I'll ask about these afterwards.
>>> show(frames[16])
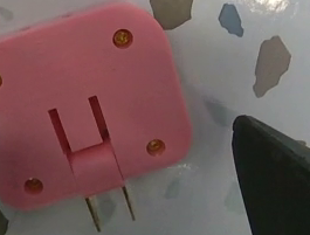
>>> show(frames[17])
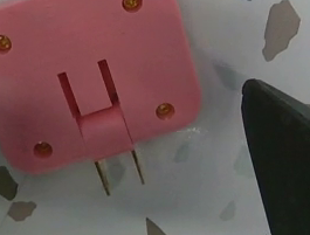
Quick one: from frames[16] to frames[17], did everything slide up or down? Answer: up
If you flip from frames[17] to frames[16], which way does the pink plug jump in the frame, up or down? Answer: down
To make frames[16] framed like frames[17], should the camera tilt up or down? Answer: down
